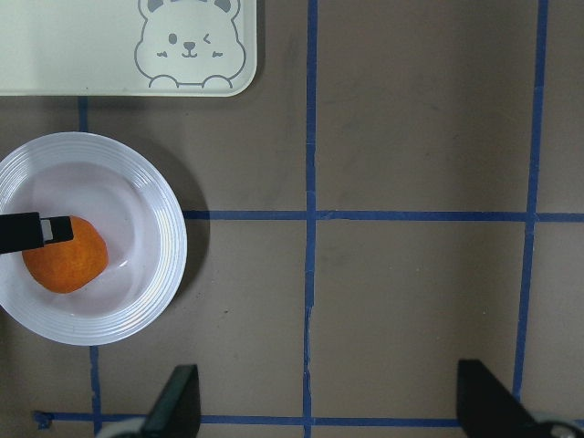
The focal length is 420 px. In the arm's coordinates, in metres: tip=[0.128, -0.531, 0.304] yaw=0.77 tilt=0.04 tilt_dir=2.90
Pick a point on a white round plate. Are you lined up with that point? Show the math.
White round plate: pixel (84, 175)
Where the gripper would land: (312, 256)
Offset right in the image ≈ -0.235 m
Offset up in the image ≈ 0.093 m
Image right, in the arm's axes = (cos(yaw), sin(yaw)) = (cos(0.77), sin(0.77)) = (0.718, 0.696)
Image up, in the arm's axes = (-sin(yaw), cos(yaw)) = (-0.696, 0.718)
Move = offset right · image right + offset up · image up = -0.235 · (0.718, 0.696) + 0.093 · (-0.696, 0.718) = (-0.233, -0.097) m
Goal = tip + move = (0.128, -0.531) + (-0.233, -0.097) = (-0.105, -0.628) m
Distance to move = √((-0.233)² + (-0.097)²) = 0.252 m
Lined up (within 0.02 m)? 0.252 ≥ 0.02, so no
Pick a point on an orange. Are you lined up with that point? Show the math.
Orange: pixel (64, 266)
Where the gripper would land: (312, 256)
Offset right in the image ≈ -0.235 m
Offset up in the image ≈ 0.005 m (measured parallel to the ground, though from here the point appears below the landing spot)
Image right, in the arm's axes = (cos(yaw), sin(yaw)) = (cos(0.77), sin(0.77)) = (0.718, 0.696)
Image up, in the arm's axes = (-sin(yaw), cos(yaw)) = (-0.696, 0.718)
Move = offset right · image right + offset up · image up = -0.235 · (0.718, 0.696) + 0.005 · (-0.696, 0.718) = (-0.172, -0.160) m
Goal = tip + move = (0.128, -0.531) + (-0.172, -0.160) = (-0.044, -0.691) m
Distance to move = √((-0.172)² + (-0.160)²) = 0.235 m
Lined up (within 0.02 m)? 0.235 ≥ 0.02, so no
